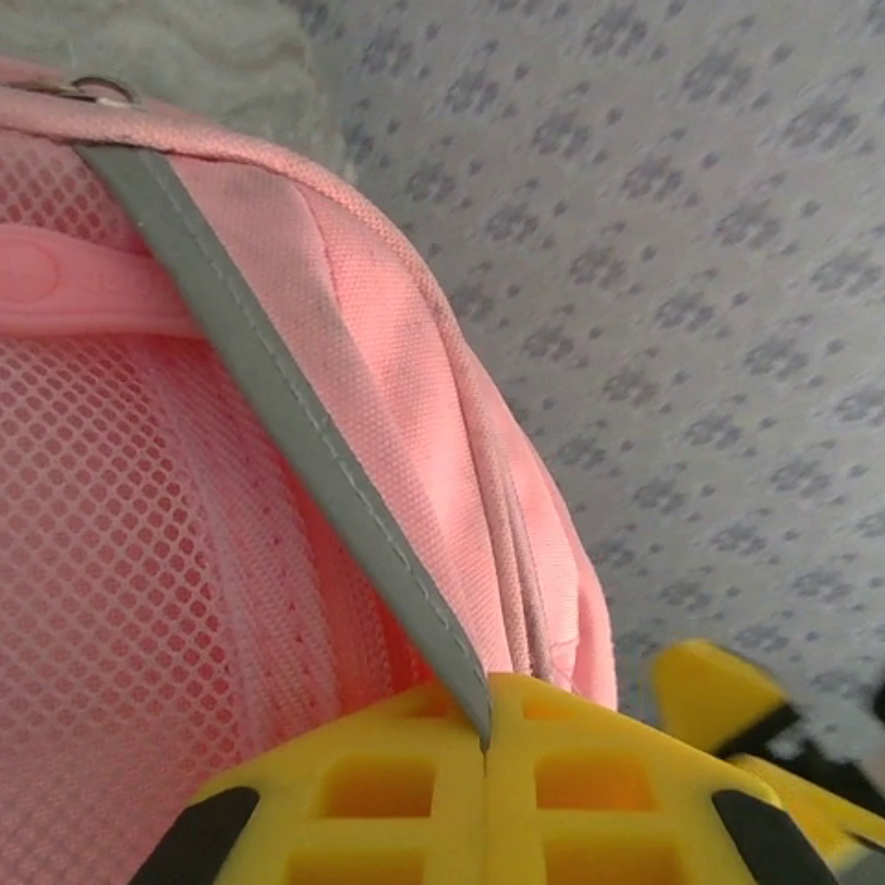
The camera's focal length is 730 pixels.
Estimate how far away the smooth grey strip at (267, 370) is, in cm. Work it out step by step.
Actual size ≈ 8.1 cm
Edge pixels: (115, 145), (490, 700)
Size in the image = sqrt((490 - 115)^2 + (700 - 145)^2) = 670 px
Depth = focal length * actual size / size in the image = 730 * 8.1 / 670 = 8.8 cm
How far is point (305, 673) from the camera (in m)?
0.097
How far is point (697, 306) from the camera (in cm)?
63.1
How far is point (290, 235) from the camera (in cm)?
9.9
